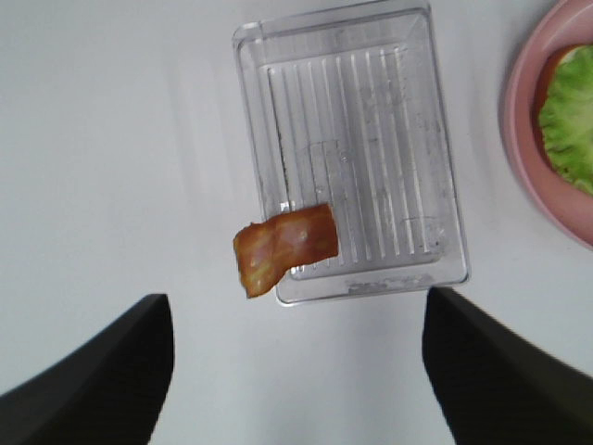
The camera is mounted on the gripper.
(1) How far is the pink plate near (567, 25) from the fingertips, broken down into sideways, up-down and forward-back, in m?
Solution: It needs 0.201 meters to the right, 0.074 meters up and 0.253 meters forward.
